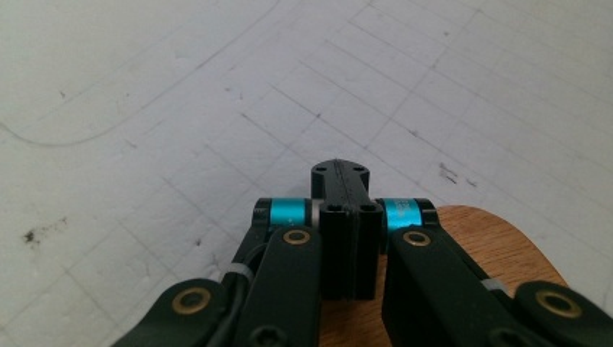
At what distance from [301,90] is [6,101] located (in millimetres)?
117

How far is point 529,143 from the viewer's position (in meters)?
0.13

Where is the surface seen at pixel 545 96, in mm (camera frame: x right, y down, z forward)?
(113, -37, 147)

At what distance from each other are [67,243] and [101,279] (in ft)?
0.06

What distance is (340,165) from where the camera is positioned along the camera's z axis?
9.5cm

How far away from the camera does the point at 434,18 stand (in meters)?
0.17

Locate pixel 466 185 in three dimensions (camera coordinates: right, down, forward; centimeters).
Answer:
(6.2, 0.5, 12.1)

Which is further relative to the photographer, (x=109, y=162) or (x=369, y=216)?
(x=109, y=162)

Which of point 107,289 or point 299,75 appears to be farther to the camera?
point 299,75

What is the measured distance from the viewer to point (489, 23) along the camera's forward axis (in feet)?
0.55

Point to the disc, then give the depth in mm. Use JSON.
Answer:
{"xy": [499, 245], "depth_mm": 95}

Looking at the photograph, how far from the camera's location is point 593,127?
0.14m

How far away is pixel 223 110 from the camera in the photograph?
129 mm

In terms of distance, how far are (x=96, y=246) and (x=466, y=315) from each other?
106mm

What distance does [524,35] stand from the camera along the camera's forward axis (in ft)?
0.55

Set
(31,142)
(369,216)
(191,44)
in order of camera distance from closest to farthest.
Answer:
(369,216) → (31,142) → (191,44)

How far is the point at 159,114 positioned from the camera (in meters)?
0.12

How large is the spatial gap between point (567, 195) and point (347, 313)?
10.4cm
